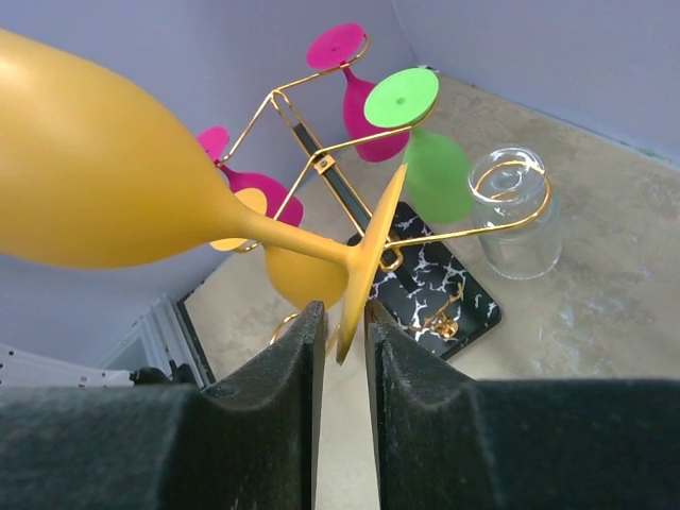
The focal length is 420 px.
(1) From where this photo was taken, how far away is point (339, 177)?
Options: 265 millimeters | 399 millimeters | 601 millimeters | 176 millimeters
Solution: 399 millimeters
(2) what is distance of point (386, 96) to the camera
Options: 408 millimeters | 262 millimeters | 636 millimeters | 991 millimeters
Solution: 408 millimeters
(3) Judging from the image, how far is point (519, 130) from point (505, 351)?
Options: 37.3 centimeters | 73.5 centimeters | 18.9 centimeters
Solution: 37.3 centimeters
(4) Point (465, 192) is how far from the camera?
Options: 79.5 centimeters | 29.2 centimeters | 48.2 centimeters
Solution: 48.2 centimeters
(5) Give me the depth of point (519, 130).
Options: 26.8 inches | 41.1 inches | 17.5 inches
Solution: 26.8 inches
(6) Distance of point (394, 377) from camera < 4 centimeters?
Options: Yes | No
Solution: No
